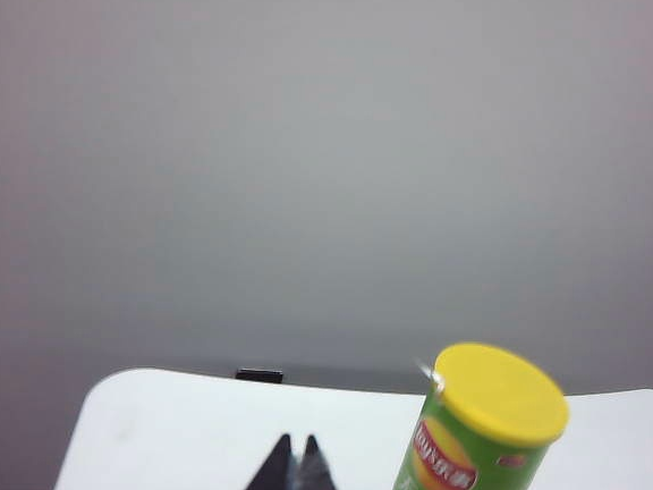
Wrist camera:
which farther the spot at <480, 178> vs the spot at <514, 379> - the spot at <480, 178>
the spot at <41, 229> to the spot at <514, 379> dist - 74.8 centimetres
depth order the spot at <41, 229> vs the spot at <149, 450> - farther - the spot at <41, 229>
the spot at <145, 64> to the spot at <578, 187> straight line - 71.9 centimetres
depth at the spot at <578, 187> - 88.4 centimetres
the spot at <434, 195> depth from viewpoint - 85.5 centimetres
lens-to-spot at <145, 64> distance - 70.9 centimetres
